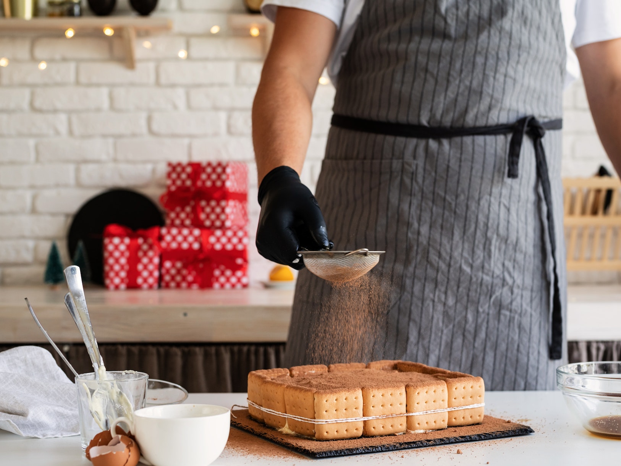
Give me the range from the camera to the ladyfinger biscuit cake at [363, 399].
Answer:
111 cm.
Judging from the image, how far is the ladyfinger biscuit cake at [363, 399] from the metal spoon at [105, 388]?
Answer:
26 cm.
Give the depth of the metal spoon at [105, 388] relative to the camera.
Answer:
106 cm.
I need to know if the surface at [345, 328] is closer than 200 cm to the camera. (yes/no)
Answer:
Yes.
Is the surface at [443, 256] less than 400 cm out from the lens? (yes/no)
Answer:
Yes.
please estimate depth for the surface at [359, 214]
Answer:
155 cm.
